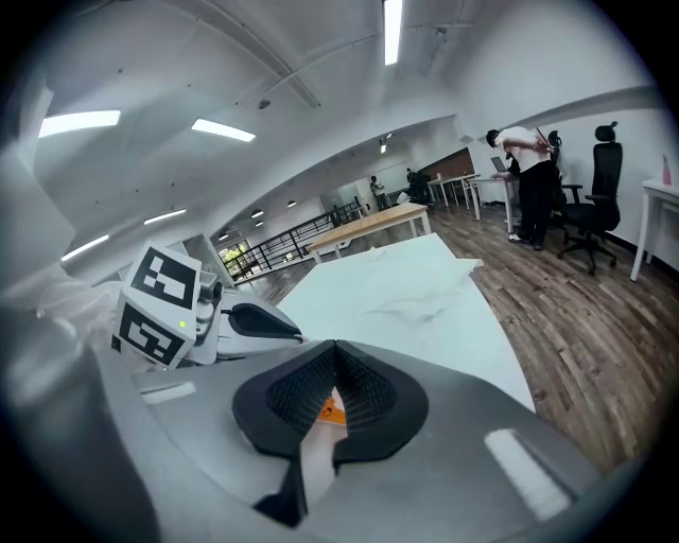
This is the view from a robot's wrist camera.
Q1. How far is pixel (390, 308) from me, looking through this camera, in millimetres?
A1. 299 millimetres

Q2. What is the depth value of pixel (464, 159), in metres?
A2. 2.533 metres

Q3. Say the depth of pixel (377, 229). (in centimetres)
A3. 133.6 centimetres

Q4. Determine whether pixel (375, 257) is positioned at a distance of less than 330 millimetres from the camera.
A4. Nope

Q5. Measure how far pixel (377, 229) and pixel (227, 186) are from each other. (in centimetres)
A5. 405.0 centimetres

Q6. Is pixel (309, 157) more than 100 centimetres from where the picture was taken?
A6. Yep

